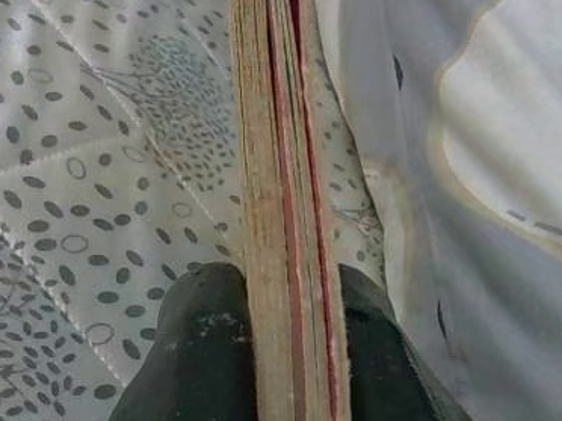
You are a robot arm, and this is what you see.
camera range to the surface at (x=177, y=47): 334 mm
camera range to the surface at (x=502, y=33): 298 mm
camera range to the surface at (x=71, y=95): 265 mm
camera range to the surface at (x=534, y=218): 255 mm
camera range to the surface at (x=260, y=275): 66 mm
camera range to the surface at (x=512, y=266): 256 mm
